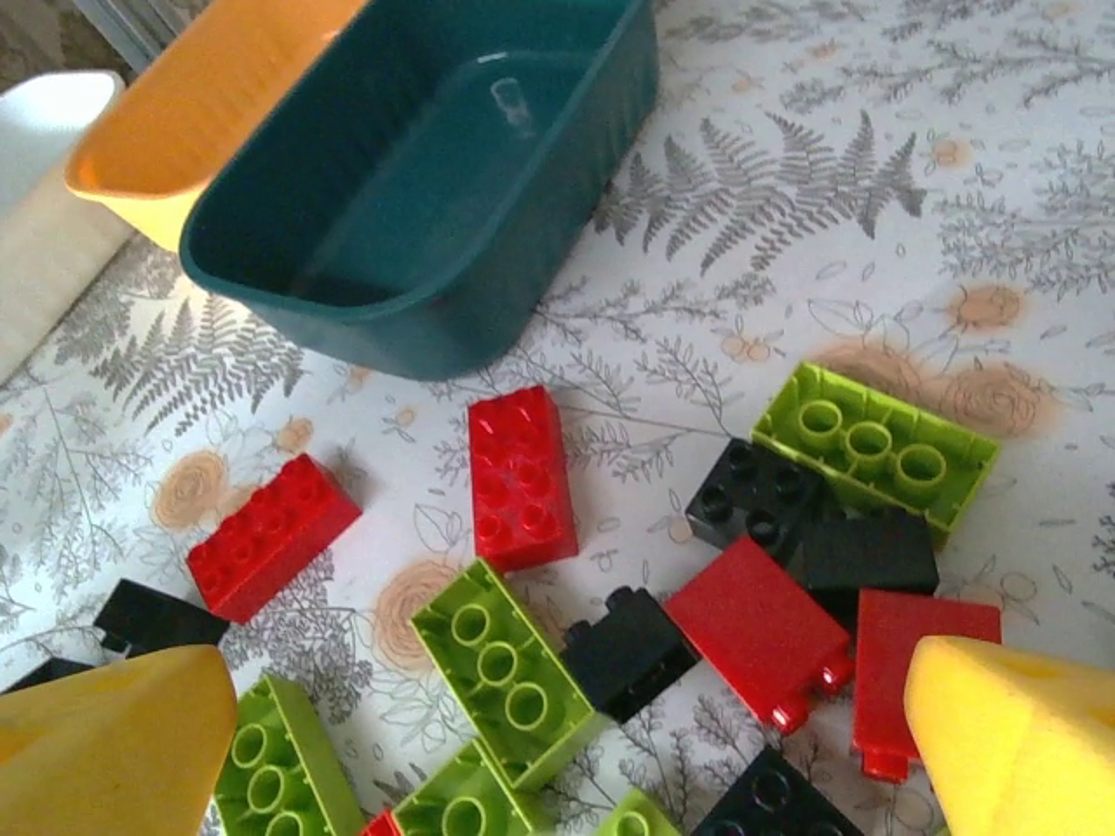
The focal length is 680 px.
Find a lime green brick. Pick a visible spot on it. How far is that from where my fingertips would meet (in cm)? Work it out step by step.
Where the fingertips would meet: at (571, 676), depth ≈ 9.3 cm
Lime green brick: at (884, 451), depth ≈ 20.2 cm
Forward = object depth - fingertip depth = 20.2 - 9.3 = 10.9 cm
Right of the fingertips ≈ 9.5 cm
Down from the fingertips ≈ -2.5 cm
Total distance = √(forward² + right² + down²) = √(10.9² + 9.5² + (-2.5)²) = 14.7 cm
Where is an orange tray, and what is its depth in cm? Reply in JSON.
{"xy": [148, 157], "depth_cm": 42.4}
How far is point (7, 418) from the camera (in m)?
0.394
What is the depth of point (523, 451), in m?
0.246
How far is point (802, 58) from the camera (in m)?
0.336
